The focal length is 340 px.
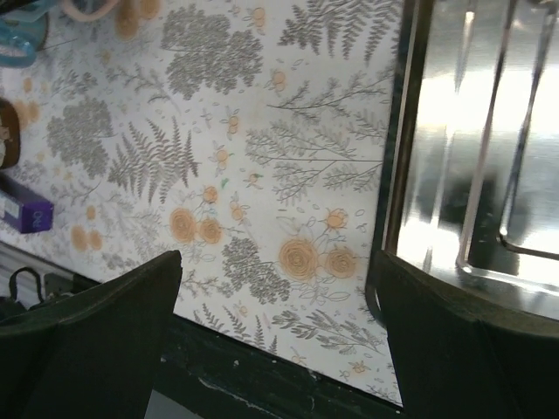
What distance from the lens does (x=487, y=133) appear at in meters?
0.230

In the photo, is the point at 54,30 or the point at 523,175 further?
the point at 54,30

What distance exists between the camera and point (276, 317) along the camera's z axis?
0.343 metres

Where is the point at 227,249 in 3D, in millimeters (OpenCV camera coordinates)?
(-55, 38, 360)

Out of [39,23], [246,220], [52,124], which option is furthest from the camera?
[52,124]

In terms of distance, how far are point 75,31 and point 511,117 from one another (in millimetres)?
487

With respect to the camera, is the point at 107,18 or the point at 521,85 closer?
the point at 521,85

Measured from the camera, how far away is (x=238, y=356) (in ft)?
1.244

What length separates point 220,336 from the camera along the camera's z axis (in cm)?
38.9

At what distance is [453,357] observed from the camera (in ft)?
0.262

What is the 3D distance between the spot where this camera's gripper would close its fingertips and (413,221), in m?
0.154

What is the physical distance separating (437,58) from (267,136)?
14.9cm

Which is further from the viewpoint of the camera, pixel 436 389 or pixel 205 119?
pixel 205 119

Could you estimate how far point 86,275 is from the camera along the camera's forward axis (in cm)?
50.2

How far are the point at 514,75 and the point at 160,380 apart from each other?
0.499 metres

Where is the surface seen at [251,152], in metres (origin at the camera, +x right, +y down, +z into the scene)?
(-0.026, -0.058, 0.326)

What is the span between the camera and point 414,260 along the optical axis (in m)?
0.266

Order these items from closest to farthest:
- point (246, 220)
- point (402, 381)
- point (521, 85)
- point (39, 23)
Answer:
point (402, 381) → point (521, 85) → point (246, 220) → point (39, 23)

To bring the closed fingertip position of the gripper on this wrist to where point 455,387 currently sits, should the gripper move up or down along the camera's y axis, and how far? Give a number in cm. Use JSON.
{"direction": "down", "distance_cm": 2.1}

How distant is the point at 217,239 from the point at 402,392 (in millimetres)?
274

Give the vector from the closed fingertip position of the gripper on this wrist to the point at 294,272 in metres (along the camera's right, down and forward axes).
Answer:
(0.015, 0.037, 0.175)

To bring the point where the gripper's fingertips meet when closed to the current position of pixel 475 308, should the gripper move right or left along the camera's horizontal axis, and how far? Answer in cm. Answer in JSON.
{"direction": "right", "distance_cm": 4.9}

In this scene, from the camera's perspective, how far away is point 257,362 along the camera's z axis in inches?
14.45

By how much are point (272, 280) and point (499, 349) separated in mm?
282

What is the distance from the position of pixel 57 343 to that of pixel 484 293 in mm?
264

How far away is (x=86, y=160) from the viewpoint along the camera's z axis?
459 mm

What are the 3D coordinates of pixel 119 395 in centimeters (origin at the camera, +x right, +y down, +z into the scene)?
(-4.4, 5.0, 9.3)
